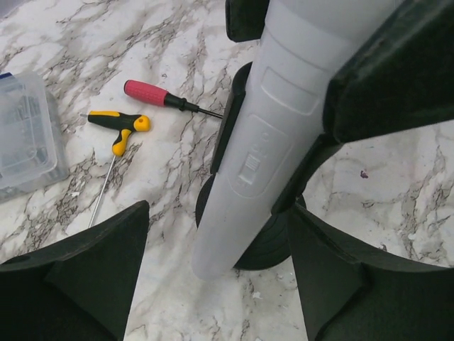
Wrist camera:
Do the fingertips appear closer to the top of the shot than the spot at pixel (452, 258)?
Yes.

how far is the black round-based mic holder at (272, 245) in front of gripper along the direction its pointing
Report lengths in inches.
1.4in.

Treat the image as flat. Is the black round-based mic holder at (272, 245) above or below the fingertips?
Below.

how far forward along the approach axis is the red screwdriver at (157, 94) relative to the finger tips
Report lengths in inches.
8.2in.

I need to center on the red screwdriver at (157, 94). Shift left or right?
Left.

